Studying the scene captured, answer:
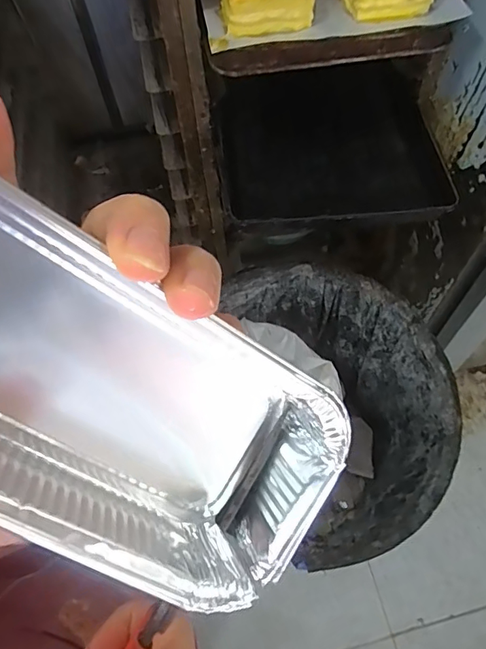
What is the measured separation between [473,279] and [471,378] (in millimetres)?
573

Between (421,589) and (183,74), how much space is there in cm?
127.1

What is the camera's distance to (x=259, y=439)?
175 mm

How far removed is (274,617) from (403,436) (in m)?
0.608

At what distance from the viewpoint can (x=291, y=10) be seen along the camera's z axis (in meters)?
0.654

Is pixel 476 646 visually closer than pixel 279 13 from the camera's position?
No

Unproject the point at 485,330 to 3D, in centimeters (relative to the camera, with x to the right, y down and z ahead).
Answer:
(53.5, 1.2, 103.3)

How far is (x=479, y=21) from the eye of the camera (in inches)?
28.83

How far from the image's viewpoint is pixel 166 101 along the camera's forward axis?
0.905 meters

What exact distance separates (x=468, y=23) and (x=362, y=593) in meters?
1.247

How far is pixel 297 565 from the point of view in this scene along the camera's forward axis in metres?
0.651

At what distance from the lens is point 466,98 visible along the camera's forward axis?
2.642ft

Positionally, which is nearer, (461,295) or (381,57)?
(381,57)

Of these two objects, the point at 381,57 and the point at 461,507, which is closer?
the point at 381,57

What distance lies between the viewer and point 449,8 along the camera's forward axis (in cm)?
68.3

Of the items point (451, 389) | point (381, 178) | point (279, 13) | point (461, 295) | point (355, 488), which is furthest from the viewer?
point (355, 488)

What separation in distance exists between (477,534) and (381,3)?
4.004 ft

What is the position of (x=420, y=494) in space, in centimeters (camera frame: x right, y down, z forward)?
(25.7, 24.5, 69.4)

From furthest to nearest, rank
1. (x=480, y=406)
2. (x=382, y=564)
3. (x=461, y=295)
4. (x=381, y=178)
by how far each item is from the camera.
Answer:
(x=480, y=406) > (x=382, y=564) > (x=461, y=295) > (x=381, y=178)

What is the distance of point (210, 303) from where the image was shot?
0.396 ft

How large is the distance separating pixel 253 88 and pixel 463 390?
1.041 metres

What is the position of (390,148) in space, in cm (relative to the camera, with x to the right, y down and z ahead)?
(28.3, -33.8, 88.1)

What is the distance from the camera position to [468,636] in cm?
113.4
